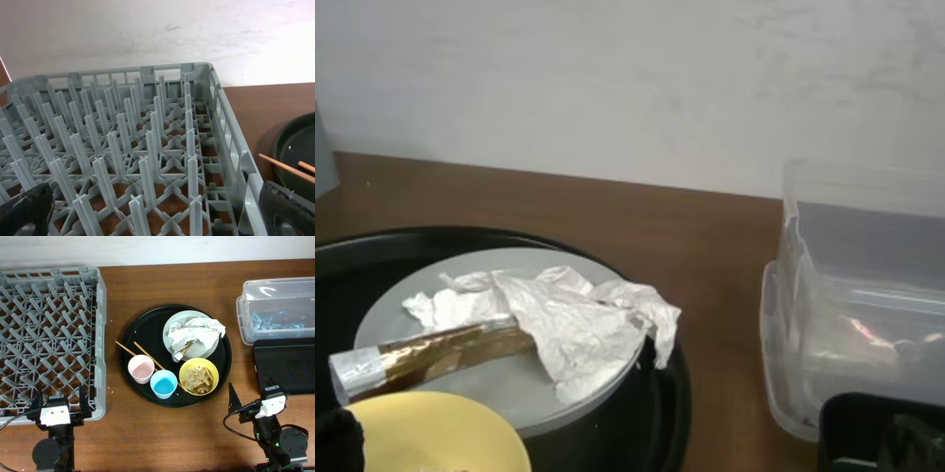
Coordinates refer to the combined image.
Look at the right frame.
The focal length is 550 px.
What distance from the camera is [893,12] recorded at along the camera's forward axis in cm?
50.8

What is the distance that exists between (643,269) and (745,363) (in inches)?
5.29

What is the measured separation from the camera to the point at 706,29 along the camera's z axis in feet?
1.787

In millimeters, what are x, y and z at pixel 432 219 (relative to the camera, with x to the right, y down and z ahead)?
(-197, -17, 538)

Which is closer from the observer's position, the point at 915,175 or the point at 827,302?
the point at 827,302

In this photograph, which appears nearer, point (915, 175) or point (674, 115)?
point (915, 175)

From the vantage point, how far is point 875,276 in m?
0.450

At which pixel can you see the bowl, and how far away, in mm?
(489, 434), 249 mm

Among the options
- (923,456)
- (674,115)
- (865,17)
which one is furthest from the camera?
(674,115)

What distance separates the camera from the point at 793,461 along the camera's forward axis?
30.0 cm

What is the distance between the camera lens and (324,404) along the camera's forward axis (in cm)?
31.6

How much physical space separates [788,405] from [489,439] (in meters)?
0.174

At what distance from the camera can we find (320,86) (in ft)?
2.154

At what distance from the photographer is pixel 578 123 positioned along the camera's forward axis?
2.021 ft

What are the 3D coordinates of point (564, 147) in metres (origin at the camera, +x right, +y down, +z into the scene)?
(-0.077, -0.103, 0.634)

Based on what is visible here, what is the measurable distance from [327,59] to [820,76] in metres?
0.558

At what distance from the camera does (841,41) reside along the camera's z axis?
527 mm

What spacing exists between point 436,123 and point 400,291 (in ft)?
1.074

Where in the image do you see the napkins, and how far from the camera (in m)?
[572, 326], 0.318 m
